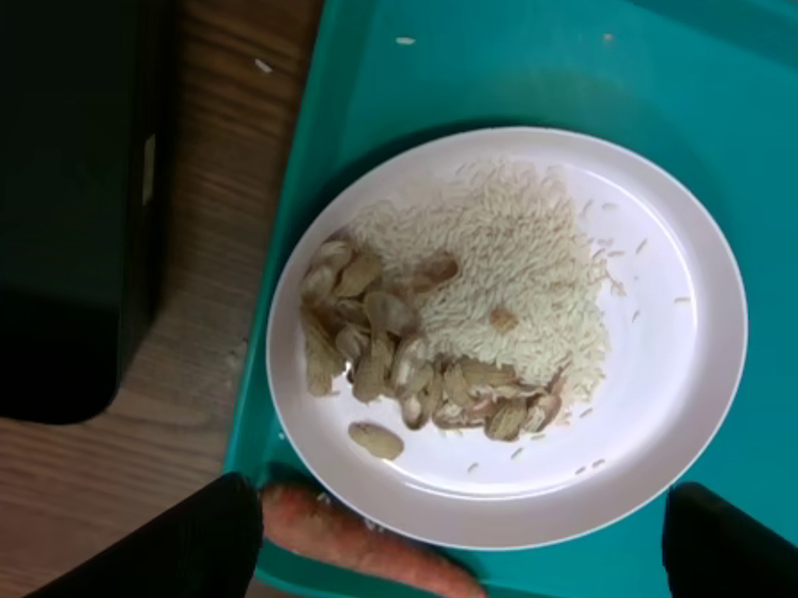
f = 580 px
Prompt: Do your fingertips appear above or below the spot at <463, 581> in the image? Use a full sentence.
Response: The fingertips appear above the spot at <463, 581> in the image.

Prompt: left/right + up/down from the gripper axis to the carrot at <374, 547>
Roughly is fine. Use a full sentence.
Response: The in-plane displacement from the gripper axis to the carrot at <374, 547> amounts to 4 cm left and 15 cm down.

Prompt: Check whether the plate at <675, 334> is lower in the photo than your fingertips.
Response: No.

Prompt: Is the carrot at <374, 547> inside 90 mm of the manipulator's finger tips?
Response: no

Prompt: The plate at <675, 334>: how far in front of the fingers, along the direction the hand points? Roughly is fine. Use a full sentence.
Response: Depth-wise, along the approach, the plate at <675, 334> lies in front of the fingers by 14 cm.

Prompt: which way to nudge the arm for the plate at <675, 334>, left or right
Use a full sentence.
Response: Compared with the jaws, the plate at <675, 334> is off to the right.

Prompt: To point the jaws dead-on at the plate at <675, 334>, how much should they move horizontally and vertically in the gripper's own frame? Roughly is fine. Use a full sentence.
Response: The in-plane displacement from the gripper axis to the plate at <675, 334> amounts to 9 cm right and 5 cm down.

